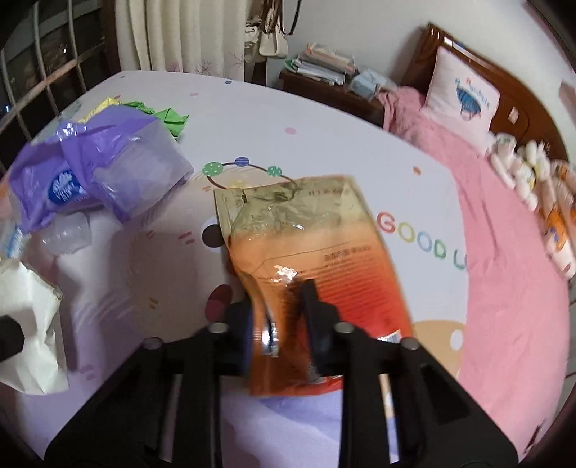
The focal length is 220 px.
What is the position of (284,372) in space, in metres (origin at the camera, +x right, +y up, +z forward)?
(0.001, -0.069, 0.089)

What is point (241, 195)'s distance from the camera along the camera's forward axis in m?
0.161

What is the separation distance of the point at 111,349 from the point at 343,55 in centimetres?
114.0

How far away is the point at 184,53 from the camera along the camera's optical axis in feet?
1.472

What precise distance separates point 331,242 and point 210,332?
8.9 cm

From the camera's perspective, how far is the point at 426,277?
0.507 ft

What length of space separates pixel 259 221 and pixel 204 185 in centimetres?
6.1

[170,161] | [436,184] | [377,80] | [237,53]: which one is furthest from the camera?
[377,80]

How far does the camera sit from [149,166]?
0.341 feet

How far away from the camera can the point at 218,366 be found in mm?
64

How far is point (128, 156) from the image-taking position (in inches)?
3.63

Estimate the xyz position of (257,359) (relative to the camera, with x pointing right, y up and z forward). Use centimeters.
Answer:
(-1.2, -6.2, 9.0)

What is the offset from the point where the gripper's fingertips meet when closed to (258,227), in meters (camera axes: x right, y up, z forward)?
(-0.017, 0.036, 0.012)

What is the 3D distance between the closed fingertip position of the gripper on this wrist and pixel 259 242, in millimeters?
32

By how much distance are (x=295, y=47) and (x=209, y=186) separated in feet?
3.897

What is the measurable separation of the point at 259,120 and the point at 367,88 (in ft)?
2.441

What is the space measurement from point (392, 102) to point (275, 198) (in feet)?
2.861

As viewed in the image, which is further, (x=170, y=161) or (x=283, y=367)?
(x=170, y=161)

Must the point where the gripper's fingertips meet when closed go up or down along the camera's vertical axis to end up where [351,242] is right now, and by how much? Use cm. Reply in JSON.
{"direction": "up", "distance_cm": 2.7}

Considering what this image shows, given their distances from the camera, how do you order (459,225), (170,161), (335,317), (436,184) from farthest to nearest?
(436,184)
(459,225)
(170,161)
(335,317)

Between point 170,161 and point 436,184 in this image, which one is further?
point 436,184

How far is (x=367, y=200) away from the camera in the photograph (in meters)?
0.186

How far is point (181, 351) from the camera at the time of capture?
66 millimetres

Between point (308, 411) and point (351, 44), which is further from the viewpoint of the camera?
point (351, 44)

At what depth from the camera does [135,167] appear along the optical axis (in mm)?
96

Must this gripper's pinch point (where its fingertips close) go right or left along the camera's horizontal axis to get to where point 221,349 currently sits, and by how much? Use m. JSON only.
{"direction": "left", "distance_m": 0.025}

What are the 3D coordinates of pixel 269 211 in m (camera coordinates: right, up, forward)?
(-0.009, 0.010, 0.148)
